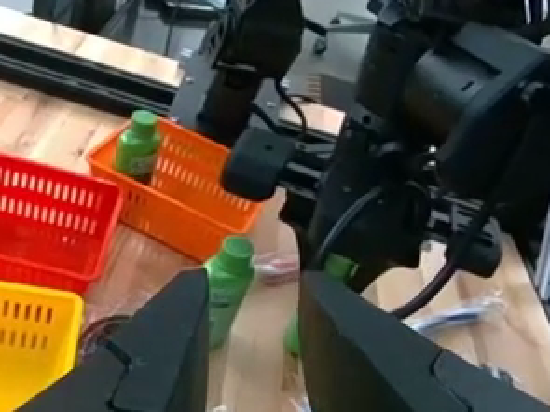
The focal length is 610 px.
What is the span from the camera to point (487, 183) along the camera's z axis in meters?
0.312

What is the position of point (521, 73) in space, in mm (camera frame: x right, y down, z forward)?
(110, -60, 287)

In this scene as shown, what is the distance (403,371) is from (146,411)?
0.098 feet

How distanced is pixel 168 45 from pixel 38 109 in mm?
1996

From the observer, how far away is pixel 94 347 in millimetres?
410

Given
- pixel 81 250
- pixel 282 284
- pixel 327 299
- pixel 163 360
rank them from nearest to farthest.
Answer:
pixel 163 360 → pixel 327 299 → pixel 81 250 → pixel 282 284

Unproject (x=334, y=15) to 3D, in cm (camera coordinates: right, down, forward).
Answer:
(33.3, -109.9, 355.4)

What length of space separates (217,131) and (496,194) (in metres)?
0.389

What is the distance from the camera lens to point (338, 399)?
0.279ft

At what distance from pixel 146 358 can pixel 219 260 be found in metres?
0.348

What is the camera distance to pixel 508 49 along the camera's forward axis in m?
0.298

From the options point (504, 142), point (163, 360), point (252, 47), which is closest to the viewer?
point (163, 360)

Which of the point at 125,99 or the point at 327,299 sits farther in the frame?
the point at 125,99

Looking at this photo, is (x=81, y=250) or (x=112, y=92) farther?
(x=112, y=92)

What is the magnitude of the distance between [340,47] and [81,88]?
2.955 m

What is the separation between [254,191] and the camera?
0.407 meters

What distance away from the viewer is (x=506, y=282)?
65.7 cm

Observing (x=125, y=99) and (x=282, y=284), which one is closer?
(x=282, y=284)

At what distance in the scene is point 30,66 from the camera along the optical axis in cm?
66.2

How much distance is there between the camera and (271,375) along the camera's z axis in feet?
1.503

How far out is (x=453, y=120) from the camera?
11.87 inches

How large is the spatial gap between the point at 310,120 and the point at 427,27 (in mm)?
458

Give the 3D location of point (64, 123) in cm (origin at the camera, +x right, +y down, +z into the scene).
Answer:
(-22.6, -8.8, 62.4)
